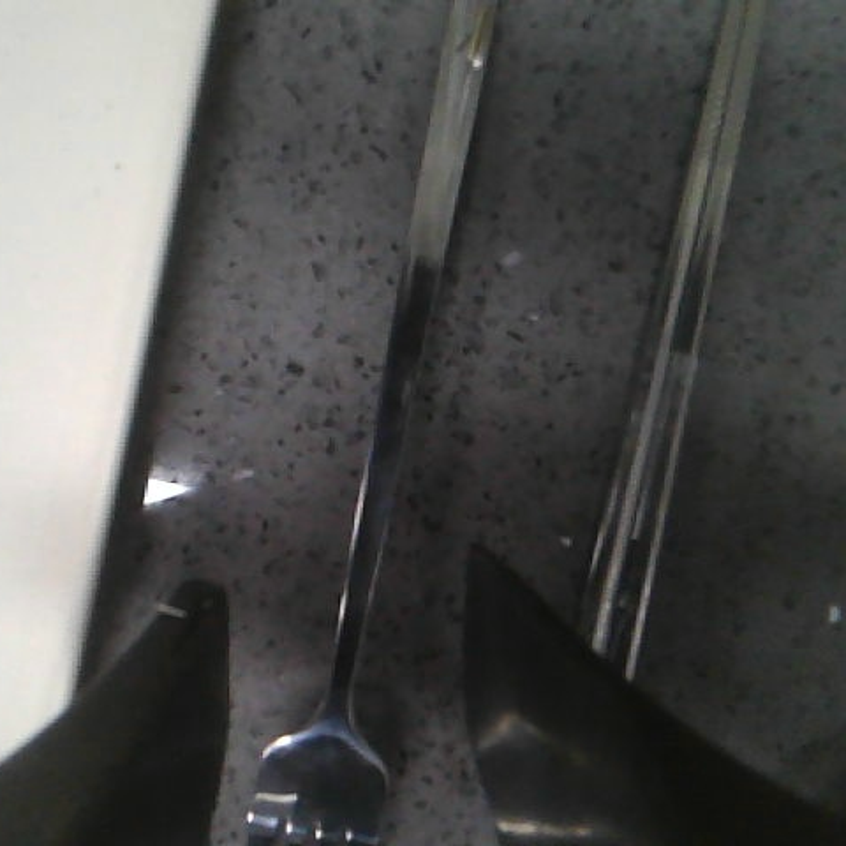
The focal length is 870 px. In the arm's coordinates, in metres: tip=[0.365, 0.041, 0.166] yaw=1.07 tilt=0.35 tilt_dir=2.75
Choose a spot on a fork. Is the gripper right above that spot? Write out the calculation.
Fork: pixel (323, 779)
Going straight down, the gripper lands at: (364, 564)
Error right in the image ~ -0.009 m
Error up in the image ~ -0.042 m
Image right, in the arm's axes = (cos(yaw), sin(yaw)) = (cos(1.07), sin(1.07)) = (0.480, 0.877)
Image up, in the arm's axes = (-sin(yaw), cos(yaw)) = (-0.877, 0.480)
Move = error right * image right + error up * image up = -0.009 * (0.480, 0.877) + (-0.042) * (-0.877, 0.480) = (0.033, -0.028) m
Goal = tip + move = (0.365, 0.041) + (0.033, -0.028) = (0.398, 0.013) m
Length of the move = sqrt(0.033**2 + (-0.028)**2) = 0.043 m
Lined up (within 0.02 m)? 0.043 >= 0.02, so no
